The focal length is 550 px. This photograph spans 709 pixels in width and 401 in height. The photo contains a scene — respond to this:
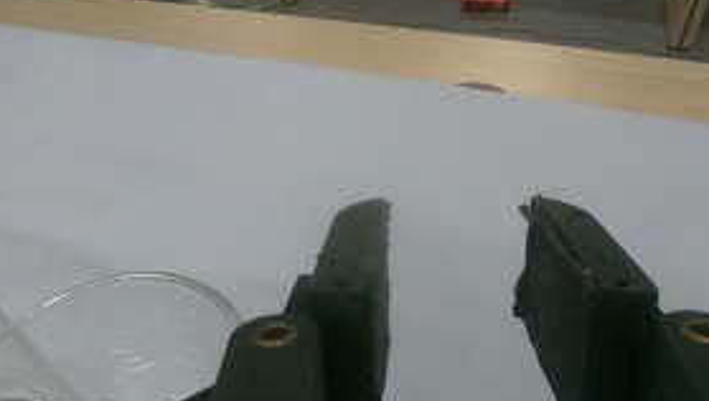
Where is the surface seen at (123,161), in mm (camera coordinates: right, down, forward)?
(-128, -22, 322)

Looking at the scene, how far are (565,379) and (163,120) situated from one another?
311 millimetres

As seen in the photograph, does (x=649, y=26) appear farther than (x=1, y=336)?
Yes

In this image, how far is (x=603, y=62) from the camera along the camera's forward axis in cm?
38.1

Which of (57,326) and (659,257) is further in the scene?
(659,257)

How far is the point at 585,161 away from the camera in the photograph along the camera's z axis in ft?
0.929

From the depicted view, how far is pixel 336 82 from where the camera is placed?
35.2 centimetres

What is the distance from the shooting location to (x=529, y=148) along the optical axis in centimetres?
29.4

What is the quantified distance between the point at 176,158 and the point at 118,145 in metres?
0.040

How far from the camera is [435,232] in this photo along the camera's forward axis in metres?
0.262

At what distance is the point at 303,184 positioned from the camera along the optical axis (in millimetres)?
294

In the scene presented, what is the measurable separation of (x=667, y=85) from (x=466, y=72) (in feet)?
0.448

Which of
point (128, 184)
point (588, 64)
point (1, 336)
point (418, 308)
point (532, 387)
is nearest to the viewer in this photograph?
point (1, 336)

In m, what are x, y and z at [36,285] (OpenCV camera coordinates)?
(-0.145, 0.039, 0.267)

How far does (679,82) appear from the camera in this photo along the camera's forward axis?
0.355 metres

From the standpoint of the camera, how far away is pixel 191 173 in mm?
309

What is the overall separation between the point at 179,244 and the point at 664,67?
0.337m

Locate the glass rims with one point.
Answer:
[87, 331]
